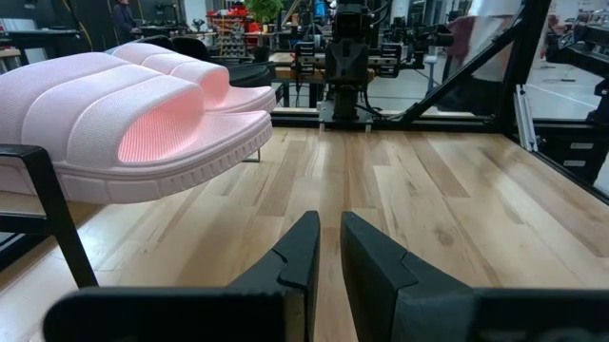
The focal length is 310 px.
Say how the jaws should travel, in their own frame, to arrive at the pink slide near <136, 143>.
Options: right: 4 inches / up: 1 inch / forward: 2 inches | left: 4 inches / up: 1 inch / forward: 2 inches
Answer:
left: 4 inches / up: 1 inch / forward: 2 inches
